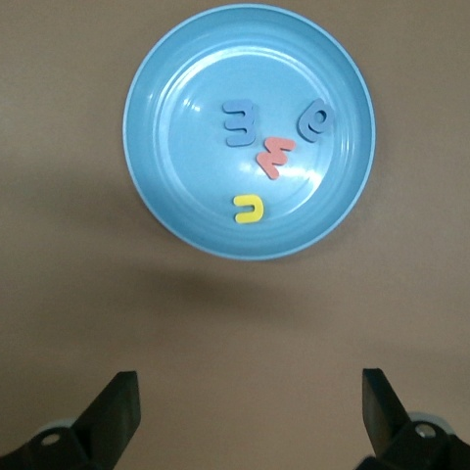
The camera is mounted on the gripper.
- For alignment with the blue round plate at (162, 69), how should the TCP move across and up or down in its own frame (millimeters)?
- 77 millimeters left, then 174 millimeters up
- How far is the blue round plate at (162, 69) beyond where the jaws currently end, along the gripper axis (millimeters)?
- roughly 152 millimeters
